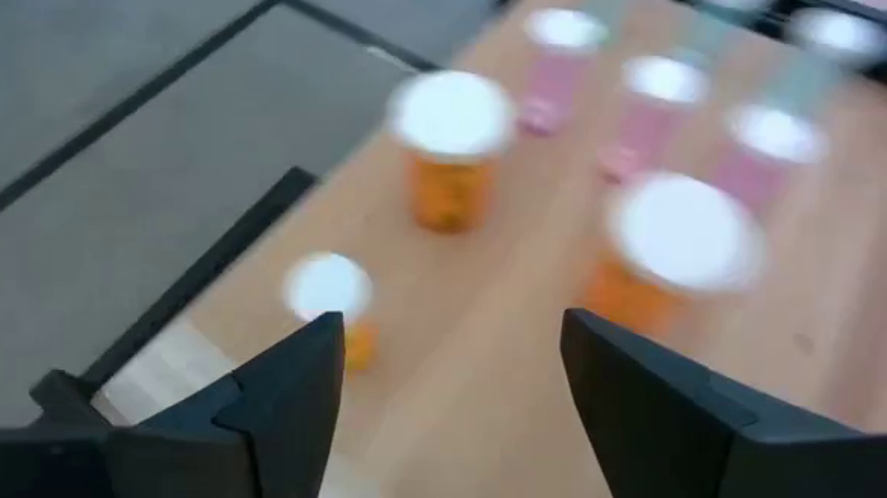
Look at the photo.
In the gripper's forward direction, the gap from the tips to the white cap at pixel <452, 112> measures 11 cm.
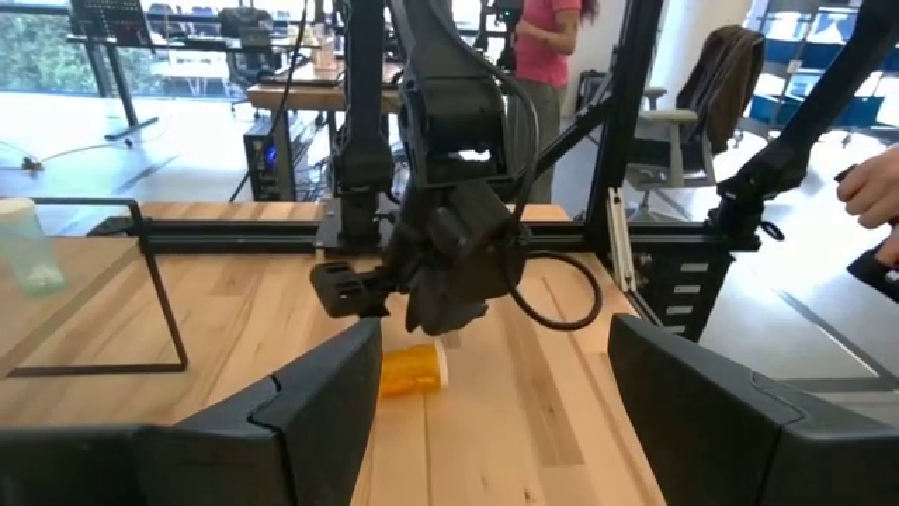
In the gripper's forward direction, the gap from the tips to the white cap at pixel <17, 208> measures 17 cm.
